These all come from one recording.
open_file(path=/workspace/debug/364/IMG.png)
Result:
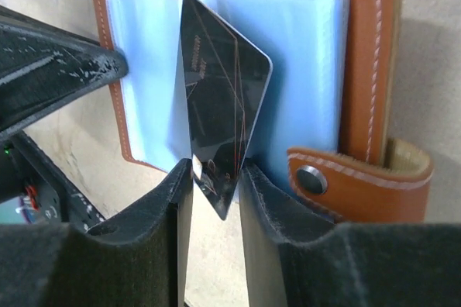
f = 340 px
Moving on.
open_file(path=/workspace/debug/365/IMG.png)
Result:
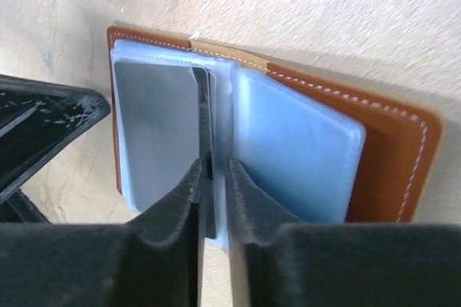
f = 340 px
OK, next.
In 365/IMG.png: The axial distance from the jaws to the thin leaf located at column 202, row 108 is 13mm.
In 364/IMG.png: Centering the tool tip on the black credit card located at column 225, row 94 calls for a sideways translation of 4mm right.
